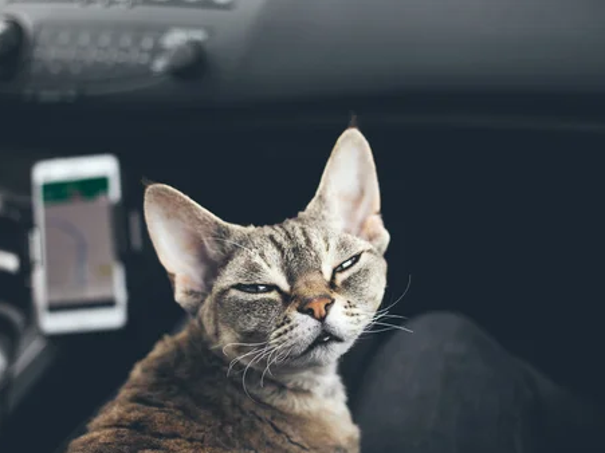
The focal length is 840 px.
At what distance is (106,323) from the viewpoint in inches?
31.1

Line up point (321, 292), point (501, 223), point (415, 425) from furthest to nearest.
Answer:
point (501, 223), point (415, 425), point (321, 292)

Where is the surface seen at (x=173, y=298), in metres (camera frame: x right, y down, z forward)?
(-0.09, 0.05, 0.61)

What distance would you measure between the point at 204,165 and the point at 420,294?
0.29 metres

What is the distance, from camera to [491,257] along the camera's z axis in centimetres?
80

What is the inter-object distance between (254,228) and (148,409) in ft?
0.48

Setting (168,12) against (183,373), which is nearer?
(183,373)

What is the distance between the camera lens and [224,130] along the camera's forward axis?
0.85m

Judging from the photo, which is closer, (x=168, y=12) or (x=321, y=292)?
(x=321, y=292)

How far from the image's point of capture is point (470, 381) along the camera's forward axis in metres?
0.68

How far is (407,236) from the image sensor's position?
737mm

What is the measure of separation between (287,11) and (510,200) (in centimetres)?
28

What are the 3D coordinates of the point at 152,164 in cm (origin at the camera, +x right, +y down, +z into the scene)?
(-16, -7, 90)

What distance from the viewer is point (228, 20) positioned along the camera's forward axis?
32.5 inches

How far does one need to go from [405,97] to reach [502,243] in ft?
0.55

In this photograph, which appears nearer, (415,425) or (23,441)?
(415,425)

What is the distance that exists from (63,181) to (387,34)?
1.10 feet

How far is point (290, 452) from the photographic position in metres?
0.59

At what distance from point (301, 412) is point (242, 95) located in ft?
1.14

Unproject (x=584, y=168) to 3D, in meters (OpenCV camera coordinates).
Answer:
(0.24, -0.05, 0.73)

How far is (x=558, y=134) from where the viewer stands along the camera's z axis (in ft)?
2.35

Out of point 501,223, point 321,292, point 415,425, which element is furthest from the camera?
point 501,223

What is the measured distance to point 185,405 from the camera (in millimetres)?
574
